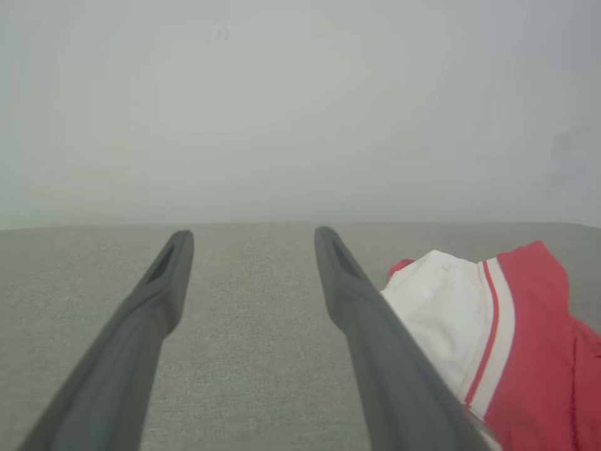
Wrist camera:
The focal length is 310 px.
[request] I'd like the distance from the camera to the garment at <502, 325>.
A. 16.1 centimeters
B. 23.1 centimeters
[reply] B
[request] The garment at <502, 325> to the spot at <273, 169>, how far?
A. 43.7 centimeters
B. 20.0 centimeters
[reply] A
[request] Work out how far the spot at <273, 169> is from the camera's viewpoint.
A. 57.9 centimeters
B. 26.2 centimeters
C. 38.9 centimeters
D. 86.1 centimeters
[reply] A
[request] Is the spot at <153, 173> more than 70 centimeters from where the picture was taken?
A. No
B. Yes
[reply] A
